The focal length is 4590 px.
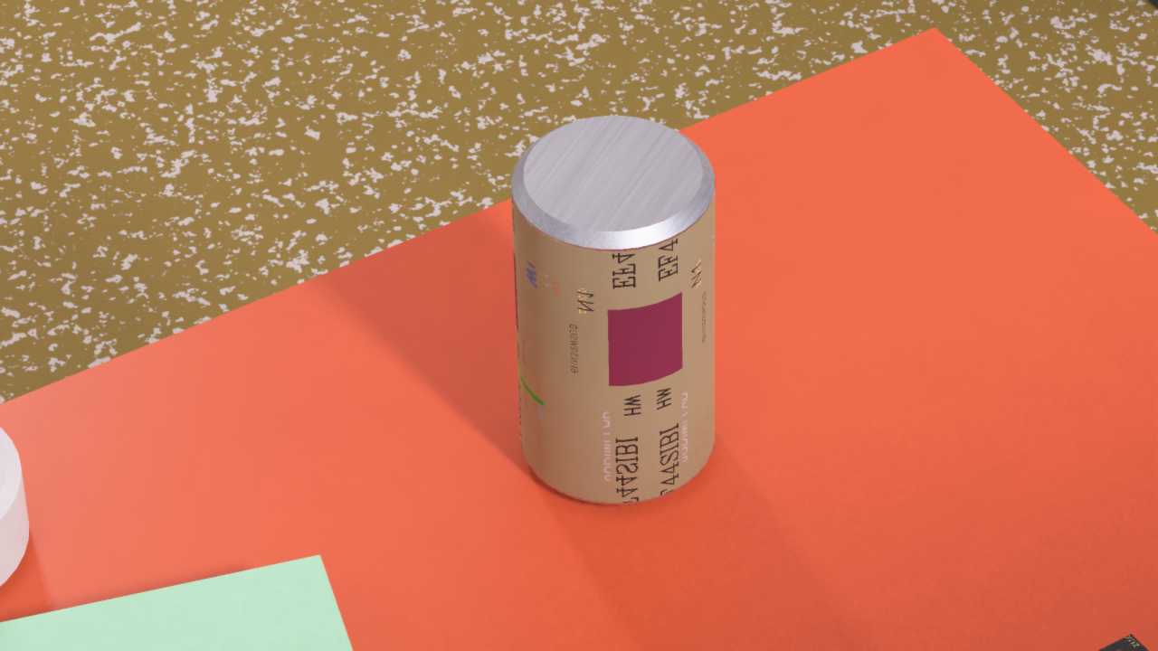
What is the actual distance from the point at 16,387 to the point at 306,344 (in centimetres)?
117.8

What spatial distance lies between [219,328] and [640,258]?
209 mm

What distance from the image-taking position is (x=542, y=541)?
5.027ft

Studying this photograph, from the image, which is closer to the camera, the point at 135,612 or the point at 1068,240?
the point at 135,612

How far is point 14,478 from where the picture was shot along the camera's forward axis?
4.961 ft

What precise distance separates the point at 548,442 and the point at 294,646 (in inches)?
5.18

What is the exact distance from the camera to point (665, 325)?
4.888 feet

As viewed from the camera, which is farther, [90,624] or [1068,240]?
[1068,240]

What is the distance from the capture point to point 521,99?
9.681ft

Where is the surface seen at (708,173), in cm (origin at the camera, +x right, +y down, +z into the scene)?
(4.2, -4.9, 148.6)

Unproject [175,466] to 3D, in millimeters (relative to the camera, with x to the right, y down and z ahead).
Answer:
(-137, 48, 1562)

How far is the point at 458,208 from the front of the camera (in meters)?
2.87

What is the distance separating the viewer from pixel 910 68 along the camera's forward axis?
1.71 metres

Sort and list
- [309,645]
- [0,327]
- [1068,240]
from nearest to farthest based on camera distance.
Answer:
[309,645] → [1068,240] → [0,327]

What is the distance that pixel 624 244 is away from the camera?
1.46 m

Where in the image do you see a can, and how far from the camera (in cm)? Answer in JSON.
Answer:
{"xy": [615, 308], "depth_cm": 147.9}

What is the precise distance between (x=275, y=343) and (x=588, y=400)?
0.15 metres

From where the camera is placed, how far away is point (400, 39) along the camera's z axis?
118.08 inches
